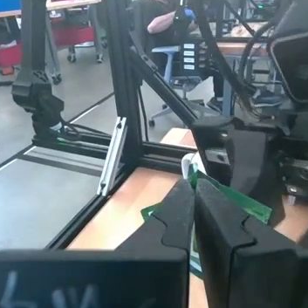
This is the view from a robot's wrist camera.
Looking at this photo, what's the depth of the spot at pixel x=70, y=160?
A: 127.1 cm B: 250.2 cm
B

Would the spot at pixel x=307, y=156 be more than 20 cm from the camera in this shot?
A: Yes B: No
B

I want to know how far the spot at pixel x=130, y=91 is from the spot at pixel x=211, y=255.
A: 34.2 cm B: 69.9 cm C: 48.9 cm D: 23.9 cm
C

